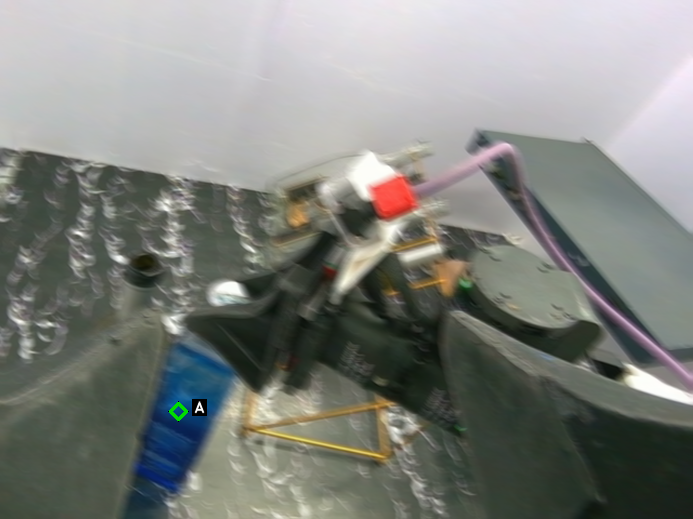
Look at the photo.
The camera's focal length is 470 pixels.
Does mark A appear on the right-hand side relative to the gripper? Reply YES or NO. NO
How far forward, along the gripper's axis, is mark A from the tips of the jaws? 3.4 inches
